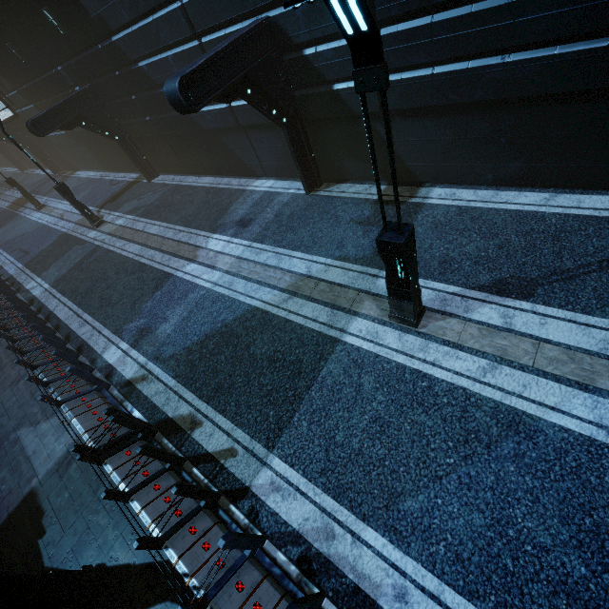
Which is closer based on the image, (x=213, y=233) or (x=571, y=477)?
(x=571, y=477)

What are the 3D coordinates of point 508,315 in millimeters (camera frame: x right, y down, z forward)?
(4087, 219, 6098)

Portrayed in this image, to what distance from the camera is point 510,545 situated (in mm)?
4164

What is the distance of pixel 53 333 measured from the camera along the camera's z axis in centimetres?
1129

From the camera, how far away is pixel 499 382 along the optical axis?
543 cm

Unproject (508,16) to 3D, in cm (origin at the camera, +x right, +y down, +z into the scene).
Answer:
(379, -535, 566)

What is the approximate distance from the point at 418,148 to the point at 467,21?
2.95m

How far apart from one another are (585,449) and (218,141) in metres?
15.0

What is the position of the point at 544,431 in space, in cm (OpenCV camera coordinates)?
(378, 200, 479)

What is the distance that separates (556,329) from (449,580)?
14.8 feet

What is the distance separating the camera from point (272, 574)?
470 centimetres

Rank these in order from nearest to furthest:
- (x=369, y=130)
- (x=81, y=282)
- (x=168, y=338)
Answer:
(x=369, y=130) → (x=168, y=338) → (x=81, y=282)

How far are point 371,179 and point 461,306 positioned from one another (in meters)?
5.92

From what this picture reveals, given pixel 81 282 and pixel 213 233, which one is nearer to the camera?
pixel 213 233

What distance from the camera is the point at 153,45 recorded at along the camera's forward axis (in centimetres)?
1081

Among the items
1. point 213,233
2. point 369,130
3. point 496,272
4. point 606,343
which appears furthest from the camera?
point 213,233

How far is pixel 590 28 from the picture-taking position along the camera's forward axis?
5242 mm

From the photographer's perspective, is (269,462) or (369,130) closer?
(369,130)

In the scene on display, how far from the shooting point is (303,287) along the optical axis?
848 centimetres

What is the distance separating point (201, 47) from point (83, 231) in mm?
12198

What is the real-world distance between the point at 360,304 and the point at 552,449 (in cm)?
434

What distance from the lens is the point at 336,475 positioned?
5395mm

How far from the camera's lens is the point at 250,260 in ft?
33.3
